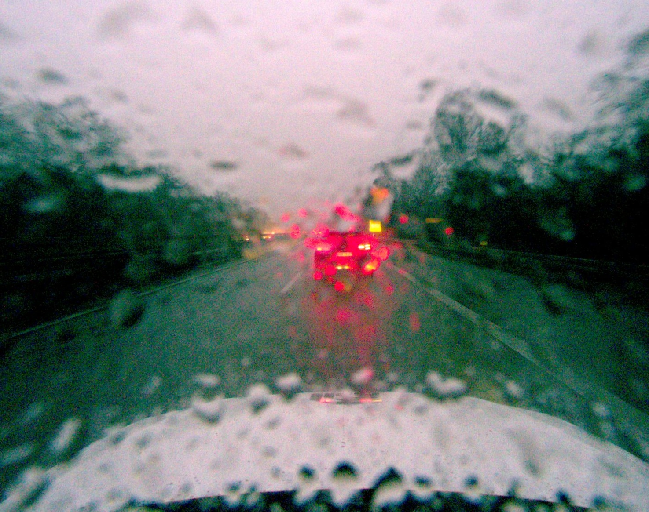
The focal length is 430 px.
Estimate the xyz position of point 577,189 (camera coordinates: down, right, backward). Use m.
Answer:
(-2.99, 11.45, -18.68)

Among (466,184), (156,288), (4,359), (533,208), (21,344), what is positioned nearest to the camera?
(4,359)

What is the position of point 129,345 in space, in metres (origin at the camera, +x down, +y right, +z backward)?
(1.19, -2.67, -6.06)

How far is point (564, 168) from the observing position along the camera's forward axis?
57881 mm

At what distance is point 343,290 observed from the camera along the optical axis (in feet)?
39.3

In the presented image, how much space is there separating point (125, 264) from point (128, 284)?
11.6 ft

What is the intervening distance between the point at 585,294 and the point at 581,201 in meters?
10.2

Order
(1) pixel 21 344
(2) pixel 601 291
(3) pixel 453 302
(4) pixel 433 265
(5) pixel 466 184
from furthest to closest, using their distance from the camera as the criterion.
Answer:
(5) pixel 466 184 > (4) pixel 433 265 > (2) pixel 601 291 > (3) pixel 453 302 > (1) pixel 21 344

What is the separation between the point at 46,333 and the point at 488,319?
7.16 meters

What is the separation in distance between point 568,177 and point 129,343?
6487 cm

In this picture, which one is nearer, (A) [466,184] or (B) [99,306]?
(B) [99,306]

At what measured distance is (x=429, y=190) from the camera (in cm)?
3384

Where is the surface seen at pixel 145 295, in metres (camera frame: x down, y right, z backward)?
(0.96, -4.55, -11.17)

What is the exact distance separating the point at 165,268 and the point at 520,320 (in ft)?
39.8

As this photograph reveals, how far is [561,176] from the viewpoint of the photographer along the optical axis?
5836cm

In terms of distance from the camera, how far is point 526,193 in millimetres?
25698

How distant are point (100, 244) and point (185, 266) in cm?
387

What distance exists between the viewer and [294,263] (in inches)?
476

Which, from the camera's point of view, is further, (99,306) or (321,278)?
(321,278)

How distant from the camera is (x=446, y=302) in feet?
30.1

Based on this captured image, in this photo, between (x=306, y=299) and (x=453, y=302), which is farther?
(x=306, y=299)

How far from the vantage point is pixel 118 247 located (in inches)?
581

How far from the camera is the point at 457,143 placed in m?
46.7
